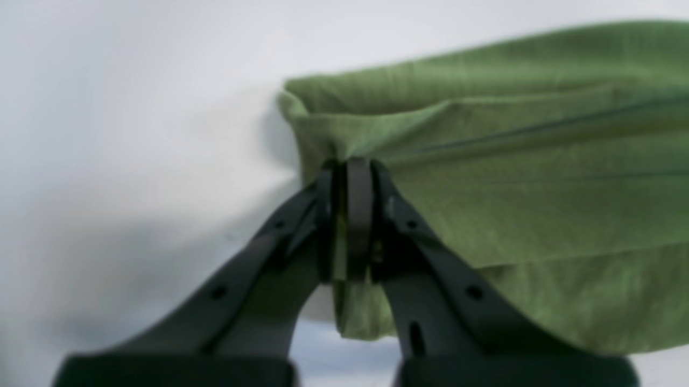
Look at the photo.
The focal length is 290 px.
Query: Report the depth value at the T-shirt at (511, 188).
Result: 5.5 in
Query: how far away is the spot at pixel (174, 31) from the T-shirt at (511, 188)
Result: 7.6 in
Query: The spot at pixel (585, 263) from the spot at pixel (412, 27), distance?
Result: 5.5 in
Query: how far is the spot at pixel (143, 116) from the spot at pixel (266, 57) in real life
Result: 3.0 in
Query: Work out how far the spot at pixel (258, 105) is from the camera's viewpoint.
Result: 6.1 in
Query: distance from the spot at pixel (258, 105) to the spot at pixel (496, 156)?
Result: 4.8 in
